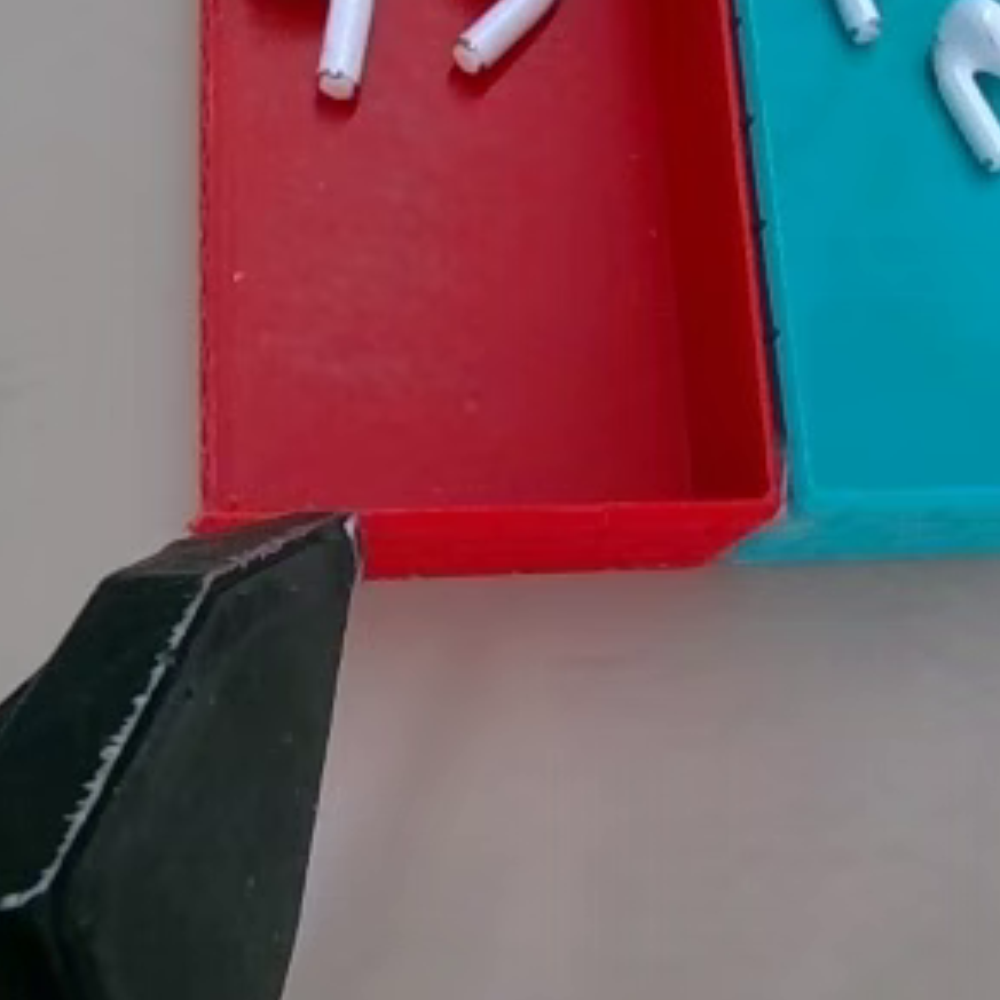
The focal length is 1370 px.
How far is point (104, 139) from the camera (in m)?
0.199
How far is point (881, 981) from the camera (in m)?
0.192
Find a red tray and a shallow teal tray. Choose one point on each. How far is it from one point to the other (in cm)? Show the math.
Red tray: at (486, 338), depth ≈ 20.3 cm
Shallow teal tray: at (936, 331), depth ≈ 22.5 cm
Difference in the image plane ≈ 7.1 cm
Depth difference = 22.5 - 20.3 = 2.2 cm
Distance = sqrt(difference in the image plane^2 + depth difference^2) = sqrt(7.1^2 + 2.2^2) = 7.4 cm
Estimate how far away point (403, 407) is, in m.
0.196
